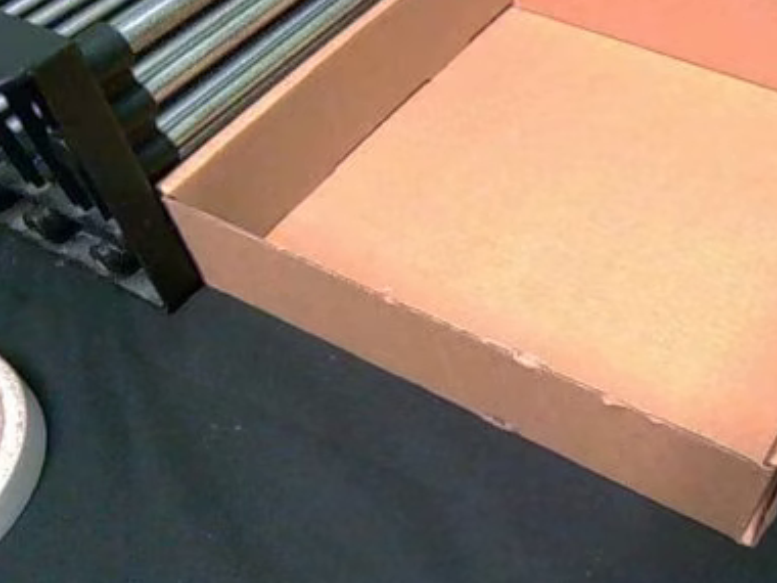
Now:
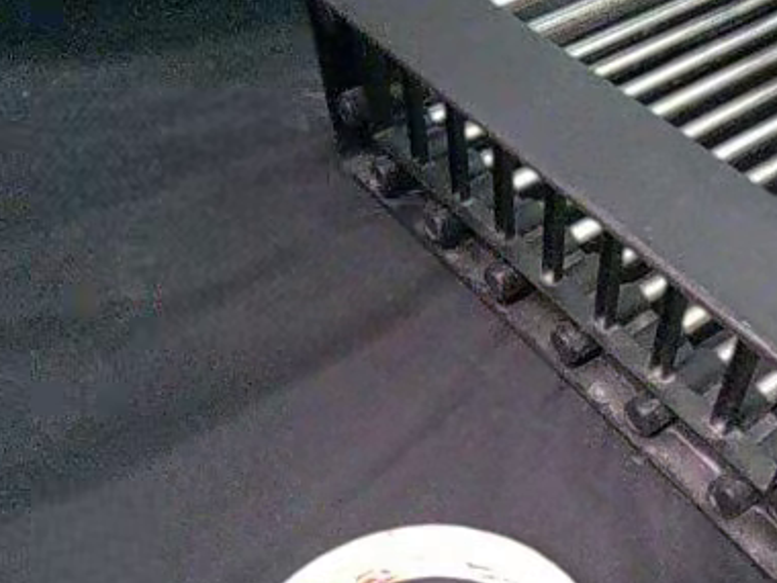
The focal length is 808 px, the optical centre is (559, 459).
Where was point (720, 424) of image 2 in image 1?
[78, 204]
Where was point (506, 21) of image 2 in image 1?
out of view
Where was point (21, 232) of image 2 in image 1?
out of view
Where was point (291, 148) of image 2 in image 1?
out of view
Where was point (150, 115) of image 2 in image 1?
out of view
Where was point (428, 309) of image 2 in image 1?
out of view
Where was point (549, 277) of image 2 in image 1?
out of view
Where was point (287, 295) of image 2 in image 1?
out of view
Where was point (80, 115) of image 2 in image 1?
out of view
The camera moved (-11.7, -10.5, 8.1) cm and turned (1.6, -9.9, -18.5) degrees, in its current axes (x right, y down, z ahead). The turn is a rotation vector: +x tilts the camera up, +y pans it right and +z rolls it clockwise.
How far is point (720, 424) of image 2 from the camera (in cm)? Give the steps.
In image 1: (78, 204)
Lens distortion: small
Corrected for the turn = (78, 204) rotated by (-1.6, 9.9, 18.5) degrees = (343, 139)
Shift in x = 343 - 720 = -377 px
Pixels from centre = 343 - 559 = -216 px
Depth = (focal length * move right - pixels from centre * move ahead) / shift = (808 * (-11.7) - (-216) * 8.1) / (-377) = (-9453.6 - (-1749.6)) / (-377) = -7704 / (-377) = 20.4 cm
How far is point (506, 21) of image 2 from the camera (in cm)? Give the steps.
In image 1: out of view, so can't triangulate
Depth by eye ≈ 18.7 cm
